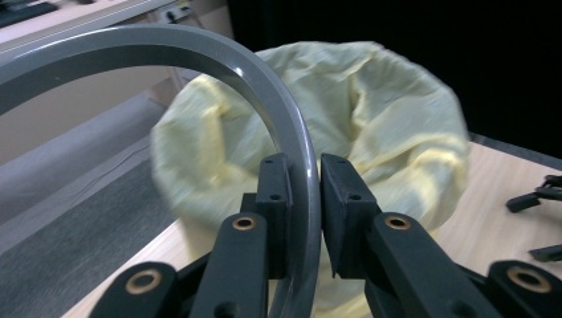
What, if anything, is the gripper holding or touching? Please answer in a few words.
A grey curved object.
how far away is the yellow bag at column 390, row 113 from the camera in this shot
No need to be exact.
Roughly 270 mm
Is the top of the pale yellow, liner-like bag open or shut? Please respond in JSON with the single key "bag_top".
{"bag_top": "open"}
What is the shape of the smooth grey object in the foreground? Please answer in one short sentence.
The visible part of the grey object is a curved arc.
